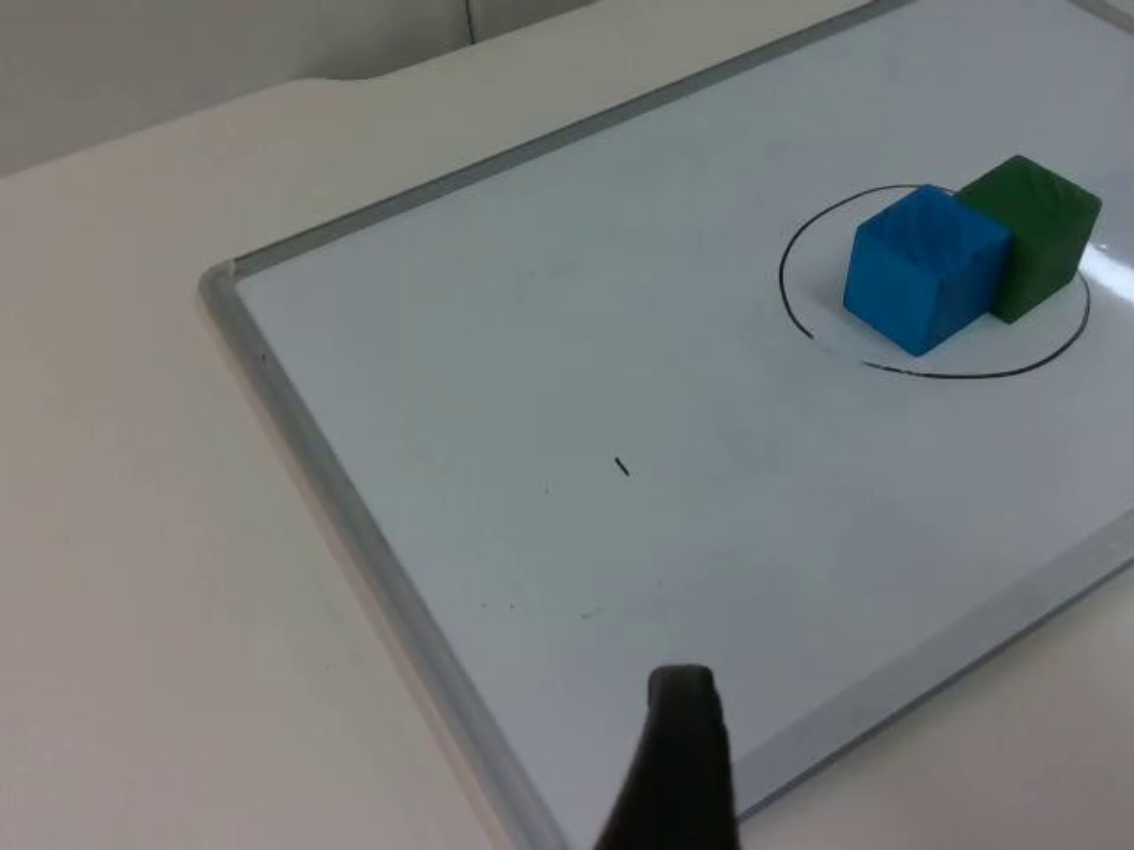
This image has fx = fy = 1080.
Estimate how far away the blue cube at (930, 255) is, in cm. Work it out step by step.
Actual size ≈ 6.8 cm
Opposite edges: (884, 335), (961, 204)
Apparent size = √((961 - 884)² + (335 - 204)²) = 152 px
Distance from the camera = focal length · actual size / apparent size = 1080 · 6.8 / 152 = 48.3 cm
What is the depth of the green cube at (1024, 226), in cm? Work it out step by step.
Actual size ≈ 6.7 cm
Opposite edges: (987, 175), (1066, 284)
Apparent size = √((1066 - 987)² + (284 - 175)²) = 135 px
Distance from the camera = focal length · actual size / apparent size = 1080 · 6.7 / 135 = 53.6 cm
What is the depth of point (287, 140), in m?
0.674
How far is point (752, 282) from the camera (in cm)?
56.1
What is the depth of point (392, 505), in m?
0.482
